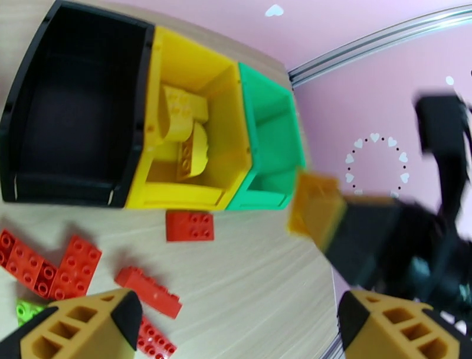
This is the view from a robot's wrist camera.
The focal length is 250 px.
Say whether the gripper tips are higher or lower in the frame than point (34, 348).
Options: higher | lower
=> higher
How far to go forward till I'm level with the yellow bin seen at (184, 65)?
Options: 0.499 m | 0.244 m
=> 0.244 m
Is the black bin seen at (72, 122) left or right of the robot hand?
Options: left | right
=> left
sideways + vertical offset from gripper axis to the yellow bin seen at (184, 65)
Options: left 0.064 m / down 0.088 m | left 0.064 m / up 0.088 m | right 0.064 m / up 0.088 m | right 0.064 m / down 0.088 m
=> left 0.064 m / up 0.088 m
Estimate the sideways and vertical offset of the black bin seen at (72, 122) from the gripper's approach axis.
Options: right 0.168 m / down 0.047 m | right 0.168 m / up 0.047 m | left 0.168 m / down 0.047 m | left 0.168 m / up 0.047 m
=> left 0.168 m / up 0.047 m
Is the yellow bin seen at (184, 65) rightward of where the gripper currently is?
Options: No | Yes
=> No
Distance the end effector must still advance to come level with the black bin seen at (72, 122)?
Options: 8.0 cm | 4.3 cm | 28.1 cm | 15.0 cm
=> 15.0 cm
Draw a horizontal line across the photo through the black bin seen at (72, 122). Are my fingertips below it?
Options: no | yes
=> yes
